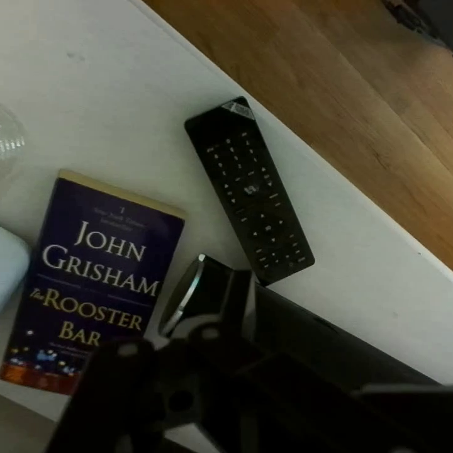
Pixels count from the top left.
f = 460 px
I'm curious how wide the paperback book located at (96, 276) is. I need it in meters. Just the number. 0.105
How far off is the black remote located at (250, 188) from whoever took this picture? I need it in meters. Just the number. 0.389
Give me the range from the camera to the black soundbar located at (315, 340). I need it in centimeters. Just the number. 41.6
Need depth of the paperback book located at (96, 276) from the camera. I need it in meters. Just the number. 0.386
